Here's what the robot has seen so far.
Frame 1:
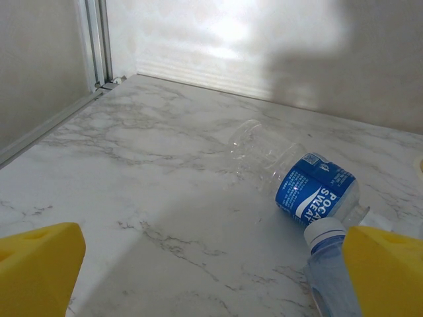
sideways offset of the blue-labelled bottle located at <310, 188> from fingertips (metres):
right: 0.082
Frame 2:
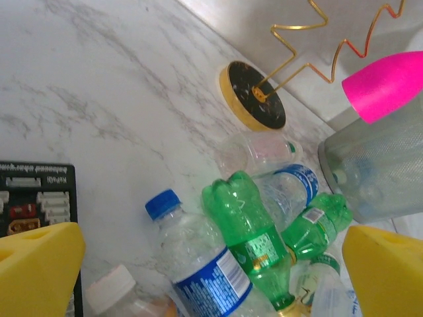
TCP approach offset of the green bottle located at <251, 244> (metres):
0.110
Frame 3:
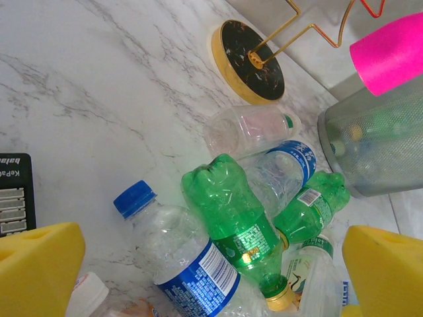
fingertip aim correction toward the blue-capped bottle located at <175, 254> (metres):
left: 0.027, down: 0.079
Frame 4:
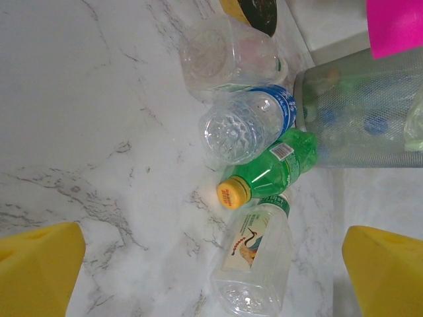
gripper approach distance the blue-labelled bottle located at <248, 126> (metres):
0.145
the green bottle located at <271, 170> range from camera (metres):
0.276
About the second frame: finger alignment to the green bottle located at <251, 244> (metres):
right: 0.037, down: 0.126
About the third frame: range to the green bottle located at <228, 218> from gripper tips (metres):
0.142
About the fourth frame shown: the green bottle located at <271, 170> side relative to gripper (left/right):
right
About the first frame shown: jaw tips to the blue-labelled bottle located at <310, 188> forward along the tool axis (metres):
0.110
